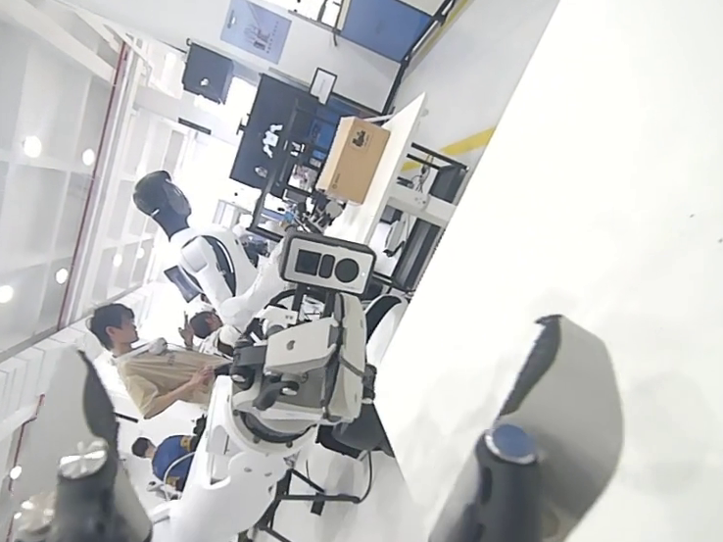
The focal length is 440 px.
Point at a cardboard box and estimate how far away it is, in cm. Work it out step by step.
Location: (359, 144)
Edge pixels: (338, 198), (367, 122)
Size in pixels = √((367 - 338)² + (198 - 122)²) = 81 px
True size ≈ 33.0 cm
Distance = focal length · true size / size in pixels = 440 · 33.0 / 81 = 179.3 cm
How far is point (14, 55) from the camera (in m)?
3.695
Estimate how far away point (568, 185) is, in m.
0.350
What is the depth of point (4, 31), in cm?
353.1
